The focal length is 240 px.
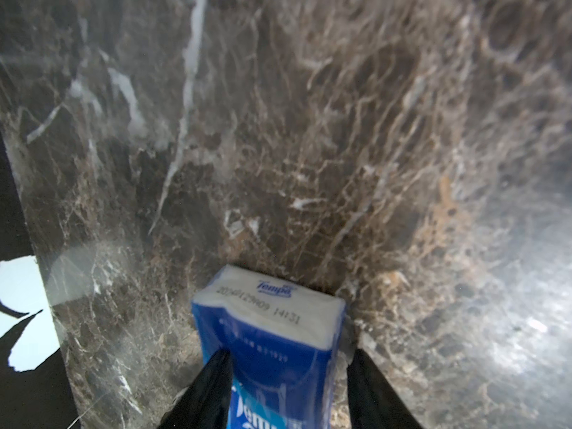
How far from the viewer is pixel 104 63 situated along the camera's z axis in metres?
0.097

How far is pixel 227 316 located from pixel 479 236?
8.0 cm

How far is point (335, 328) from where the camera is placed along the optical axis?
0.077m

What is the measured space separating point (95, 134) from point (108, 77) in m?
0.028

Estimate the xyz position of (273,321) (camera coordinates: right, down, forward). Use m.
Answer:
(-0.004, 0.032, 0.078)

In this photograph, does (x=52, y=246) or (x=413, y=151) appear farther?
(x=52, y=246)

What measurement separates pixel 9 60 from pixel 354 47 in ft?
0.534

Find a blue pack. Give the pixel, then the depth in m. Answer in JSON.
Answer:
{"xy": [275, 334], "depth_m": 0.075}

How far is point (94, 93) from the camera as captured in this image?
0.104 m

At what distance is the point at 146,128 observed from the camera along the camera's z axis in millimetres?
100

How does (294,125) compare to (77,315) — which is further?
(77,315)

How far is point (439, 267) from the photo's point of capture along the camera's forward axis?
0.074 meters

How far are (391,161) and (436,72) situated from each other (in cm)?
2.2

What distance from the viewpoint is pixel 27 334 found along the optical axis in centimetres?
23.5

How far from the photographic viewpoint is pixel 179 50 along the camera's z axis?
0.083 m

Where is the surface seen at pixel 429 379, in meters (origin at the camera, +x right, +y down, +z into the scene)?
(0.054, 0.058, 0.088)

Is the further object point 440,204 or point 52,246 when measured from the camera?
point 52,246

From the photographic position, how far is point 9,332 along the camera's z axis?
220mm
